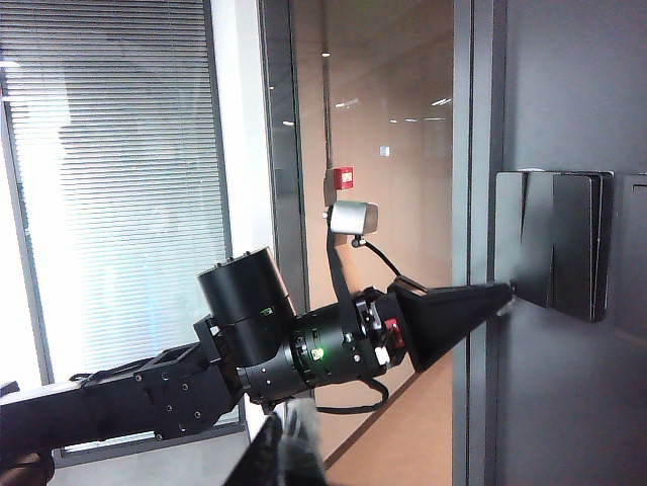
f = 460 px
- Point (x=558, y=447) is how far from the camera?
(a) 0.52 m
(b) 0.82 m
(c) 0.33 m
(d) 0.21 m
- (c)
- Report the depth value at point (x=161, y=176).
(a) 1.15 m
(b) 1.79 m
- (b)
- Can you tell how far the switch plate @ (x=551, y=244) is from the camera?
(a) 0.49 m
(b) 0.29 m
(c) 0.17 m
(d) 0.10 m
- (b)
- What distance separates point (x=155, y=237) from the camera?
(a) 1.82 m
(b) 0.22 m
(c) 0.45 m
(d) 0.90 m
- (a)
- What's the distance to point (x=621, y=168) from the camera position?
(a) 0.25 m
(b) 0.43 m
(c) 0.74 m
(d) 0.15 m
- (a)
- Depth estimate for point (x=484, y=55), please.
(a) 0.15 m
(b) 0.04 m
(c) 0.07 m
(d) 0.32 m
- (d)
